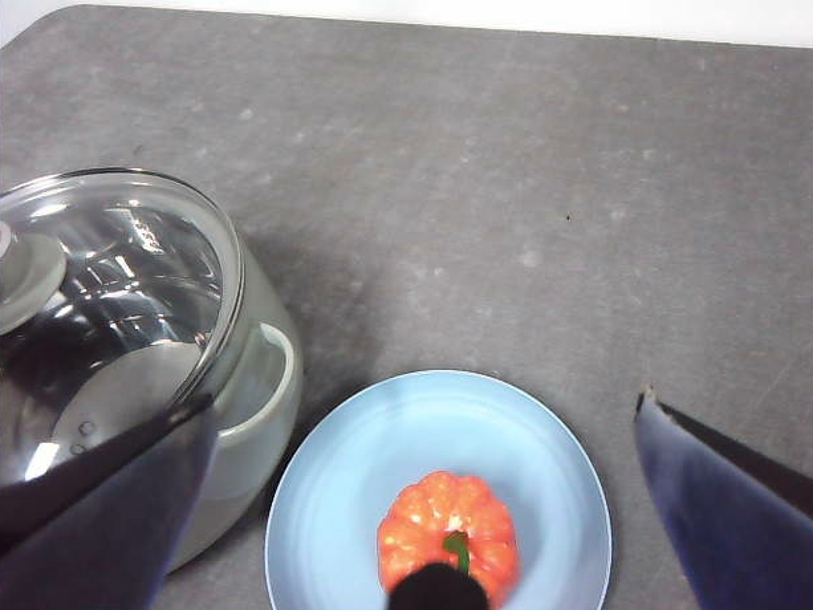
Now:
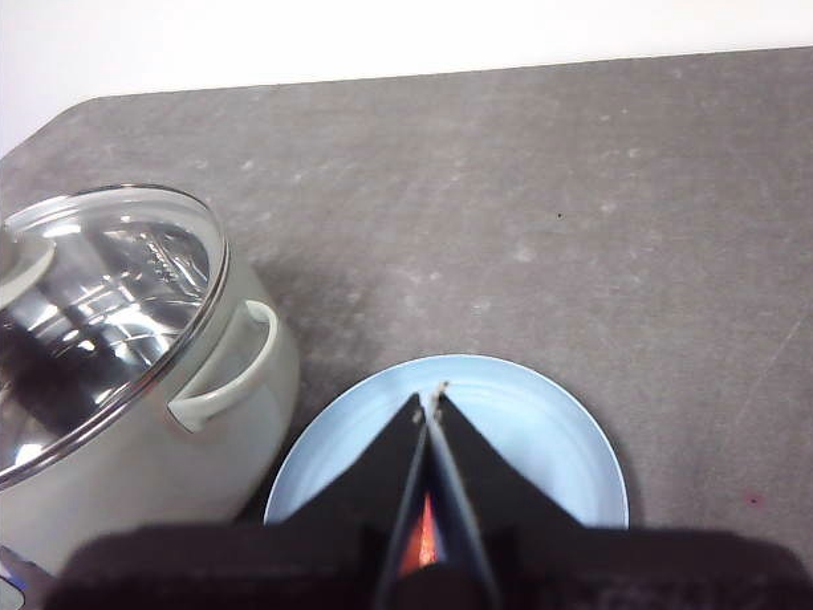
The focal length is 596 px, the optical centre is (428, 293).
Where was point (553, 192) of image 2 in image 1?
[564, 190]
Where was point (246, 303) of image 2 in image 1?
[260, 324]
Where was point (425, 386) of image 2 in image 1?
[425, 396]
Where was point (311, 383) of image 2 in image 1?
[311, 377]
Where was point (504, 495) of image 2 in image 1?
on the gripper
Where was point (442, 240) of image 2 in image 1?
[448, 232]
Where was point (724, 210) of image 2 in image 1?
[732, 233]
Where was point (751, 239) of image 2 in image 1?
[753, 270]
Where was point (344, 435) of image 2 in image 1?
[344, 439]
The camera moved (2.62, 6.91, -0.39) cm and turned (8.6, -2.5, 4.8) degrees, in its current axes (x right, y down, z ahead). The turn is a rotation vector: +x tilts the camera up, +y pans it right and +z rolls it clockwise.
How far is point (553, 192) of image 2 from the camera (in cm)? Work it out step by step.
In image 1: (564, 190)
Lens distortion: small
Corrected for the turn = (564, 190) rotated by (-8.6, 2.5, -4.8) degrees = (584, 268)
Parallax in y = 268 - 192 = 76 px
Pixels from centre = 268 - 293 = -25 px
Depth = (focal length * move down - pixels from centre * move ahead) / parallax = (596 * 6.91 - (-25) * (-0.39)) / 76 = (4118.36 - 9.75) / 76 = 4108.61 / 76 = 54.1 cm
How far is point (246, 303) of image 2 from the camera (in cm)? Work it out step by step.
In image 1: (260, 324)
Lens distortion: small
Corrected for the turn = (260, 324) rotated by (-8.6, 2.5, -4.8) degrees = (292, 427)
Parallax in y = 427 - 303 = 124 px
Pixels from centre = 427 - 293 = 134 px
Depth = (focal length * move down - pixels from centre * move ahead) / parallax = (596 * 6.91 - 134 * (-0.39)) / 124 = (4118.36 - (-52.26)) / 124 = 4170.62 / 124 = 33.6 cm
